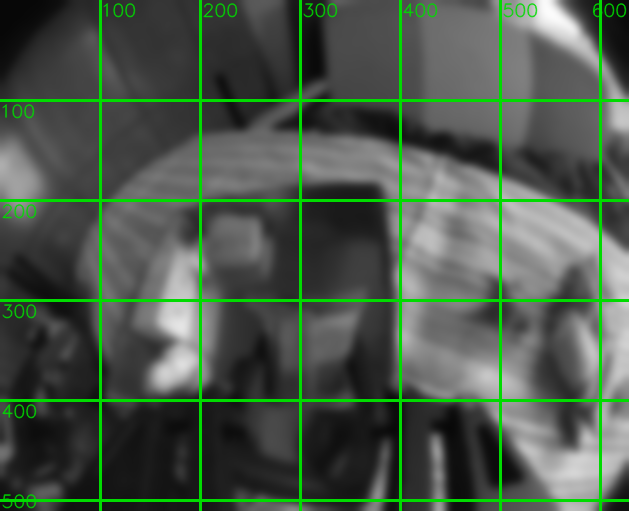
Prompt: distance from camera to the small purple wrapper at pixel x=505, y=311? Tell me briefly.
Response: Maybe 5.7 inches.

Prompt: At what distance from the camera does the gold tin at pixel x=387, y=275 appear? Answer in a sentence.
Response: It's roughly 6.8 inches from the lens.

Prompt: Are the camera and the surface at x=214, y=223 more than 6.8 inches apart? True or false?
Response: True.

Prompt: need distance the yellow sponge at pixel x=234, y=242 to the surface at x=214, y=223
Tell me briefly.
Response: Roughly 1.7 inches in a straight line.

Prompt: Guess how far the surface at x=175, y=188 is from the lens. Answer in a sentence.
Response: The depth is 17.8 inches.

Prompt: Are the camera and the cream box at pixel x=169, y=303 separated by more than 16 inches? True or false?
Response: False.

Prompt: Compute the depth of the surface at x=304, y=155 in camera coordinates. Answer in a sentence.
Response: I'd estimate 14.7 inches.

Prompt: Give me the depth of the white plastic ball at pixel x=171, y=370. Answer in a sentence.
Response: I'd say 7.3 inches.

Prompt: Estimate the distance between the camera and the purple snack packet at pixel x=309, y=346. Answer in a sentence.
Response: It's about 3.9 inches away.

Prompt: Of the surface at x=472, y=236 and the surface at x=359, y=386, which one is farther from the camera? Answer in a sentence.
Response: I think the surface at x=472, y=236.

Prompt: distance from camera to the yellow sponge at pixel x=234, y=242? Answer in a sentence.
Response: It's about 10.2 inches away.

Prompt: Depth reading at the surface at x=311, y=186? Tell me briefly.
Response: Looks like 9.5 inches.

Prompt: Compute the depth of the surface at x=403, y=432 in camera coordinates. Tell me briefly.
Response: Roughly 2.2 inches from the viewpoint.

